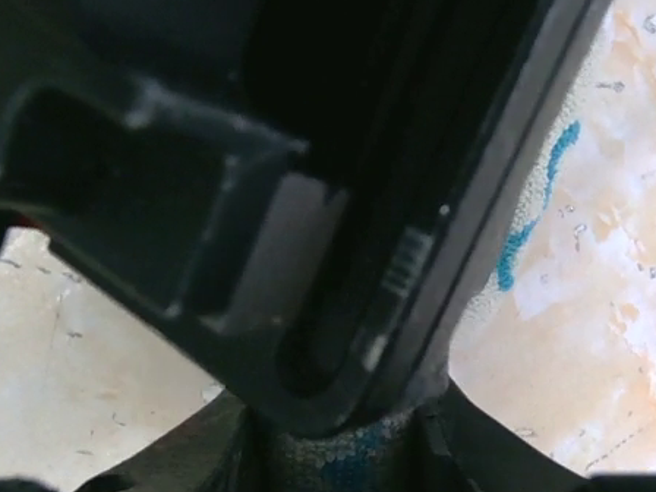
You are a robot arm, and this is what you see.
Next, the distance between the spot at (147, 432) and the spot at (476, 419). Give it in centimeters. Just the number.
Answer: 8.8
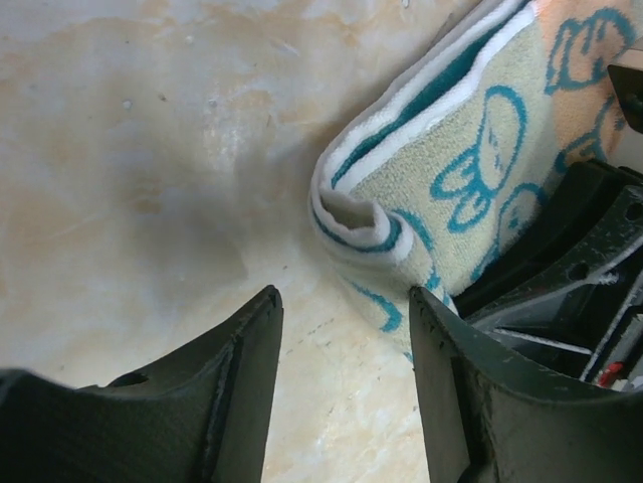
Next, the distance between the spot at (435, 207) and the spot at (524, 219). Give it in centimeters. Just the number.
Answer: 7.3
